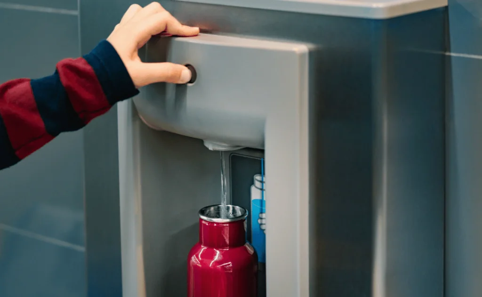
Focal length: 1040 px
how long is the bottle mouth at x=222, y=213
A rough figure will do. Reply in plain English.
About 6 centimetres.

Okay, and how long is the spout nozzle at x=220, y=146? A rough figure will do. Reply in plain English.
Roughly 4 centimetres at its longest.

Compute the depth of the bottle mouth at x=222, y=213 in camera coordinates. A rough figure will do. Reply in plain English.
That's 120 centimetres.

